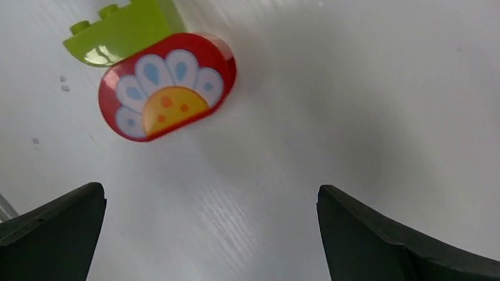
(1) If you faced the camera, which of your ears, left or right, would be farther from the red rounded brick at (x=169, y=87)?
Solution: Left
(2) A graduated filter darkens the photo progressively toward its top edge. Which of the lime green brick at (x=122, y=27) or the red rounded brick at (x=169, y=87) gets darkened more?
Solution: The lime green brick
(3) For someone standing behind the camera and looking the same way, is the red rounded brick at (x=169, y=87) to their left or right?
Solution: Left
